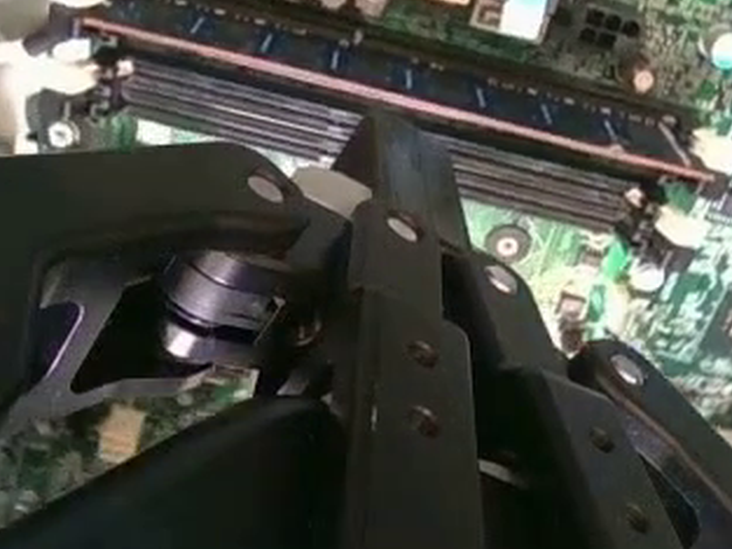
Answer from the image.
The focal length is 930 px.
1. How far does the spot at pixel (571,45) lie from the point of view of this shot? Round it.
About 21 centimetres
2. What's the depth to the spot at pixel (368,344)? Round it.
About 9 centimetres
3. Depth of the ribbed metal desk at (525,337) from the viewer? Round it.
No ribbed metal desk in view, so I can't say.
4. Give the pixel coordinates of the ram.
(389,89)
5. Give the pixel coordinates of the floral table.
I'd need a view that shows the floral table, and this one doesn't.
